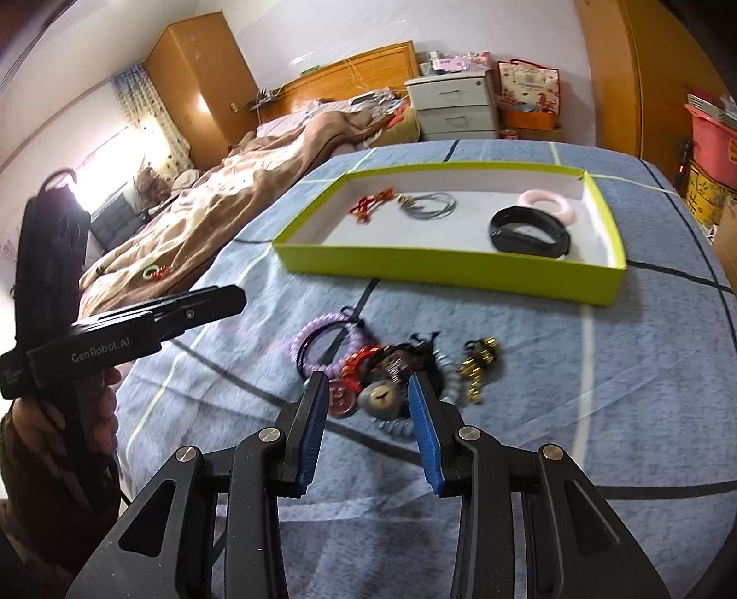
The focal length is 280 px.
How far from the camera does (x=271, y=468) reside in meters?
0.066

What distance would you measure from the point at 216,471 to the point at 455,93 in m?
1.435

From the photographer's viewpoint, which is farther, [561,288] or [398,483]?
[561,288]

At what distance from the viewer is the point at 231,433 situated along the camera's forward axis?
0.156 metres

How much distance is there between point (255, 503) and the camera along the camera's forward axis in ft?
0.164

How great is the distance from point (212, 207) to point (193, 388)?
70.3 centimetres

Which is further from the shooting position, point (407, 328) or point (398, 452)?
point (407, 328)

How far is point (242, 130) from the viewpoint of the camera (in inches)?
72.32

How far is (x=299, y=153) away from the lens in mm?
871

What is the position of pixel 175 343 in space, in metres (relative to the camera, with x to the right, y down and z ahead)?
(-0.201, 0.036, 0.248)

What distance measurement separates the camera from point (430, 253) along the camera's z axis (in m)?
0.170

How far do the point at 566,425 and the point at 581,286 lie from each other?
8.1cm

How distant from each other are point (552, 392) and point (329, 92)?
7.034ft

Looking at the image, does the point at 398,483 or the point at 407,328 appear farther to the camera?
the point at 407,328

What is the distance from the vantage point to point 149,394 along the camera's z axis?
20.8 centimetres

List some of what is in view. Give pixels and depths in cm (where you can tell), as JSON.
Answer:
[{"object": "purple coil tie", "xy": [318, 341]}, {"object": "gold charm", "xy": [479, 360], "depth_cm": 13.8}]

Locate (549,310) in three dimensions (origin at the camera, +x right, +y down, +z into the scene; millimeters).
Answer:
(112, 1, 149)

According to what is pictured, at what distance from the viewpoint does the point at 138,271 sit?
58.6cm
